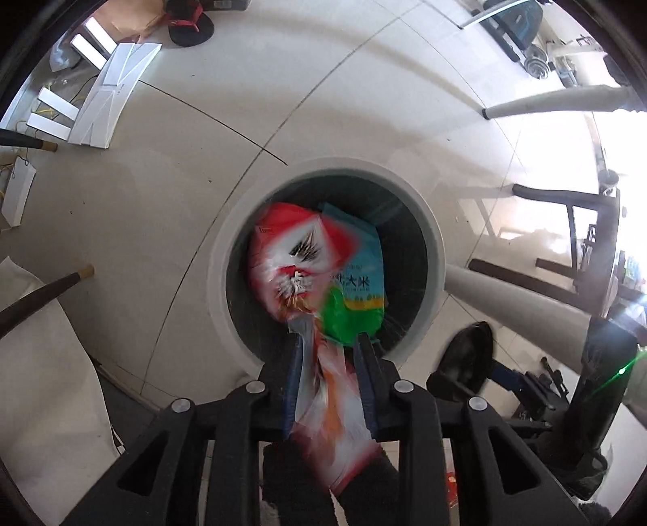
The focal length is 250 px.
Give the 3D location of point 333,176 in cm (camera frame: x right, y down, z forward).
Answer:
(0.8, -9.5, 22.7)

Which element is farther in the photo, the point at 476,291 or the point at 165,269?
the point at 165,269

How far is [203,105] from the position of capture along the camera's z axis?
0.353 metres

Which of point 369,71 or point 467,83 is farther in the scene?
point 467,83

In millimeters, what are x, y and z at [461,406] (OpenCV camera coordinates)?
(49, 47, 70)

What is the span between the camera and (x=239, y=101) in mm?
372

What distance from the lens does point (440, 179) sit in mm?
536

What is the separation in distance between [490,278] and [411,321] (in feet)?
0.592

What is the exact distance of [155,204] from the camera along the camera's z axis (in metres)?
0.378

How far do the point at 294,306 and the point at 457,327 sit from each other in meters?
0.653

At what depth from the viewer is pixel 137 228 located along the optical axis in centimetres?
37.6

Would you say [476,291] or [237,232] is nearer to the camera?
[237,232]

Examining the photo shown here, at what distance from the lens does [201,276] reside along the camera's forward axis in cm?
44.0

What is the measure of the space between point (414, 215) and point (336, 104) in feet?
1.145

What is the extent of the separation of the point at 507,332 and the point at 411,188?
990 mm

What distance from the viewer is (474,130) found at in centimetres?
53.3

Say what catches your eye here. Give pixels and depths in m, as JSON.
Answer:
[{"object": "round white-rimmed trash bin", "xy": [227, 247], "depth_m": 0.197}]

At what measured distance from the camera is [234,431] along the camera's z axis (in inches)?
2.21
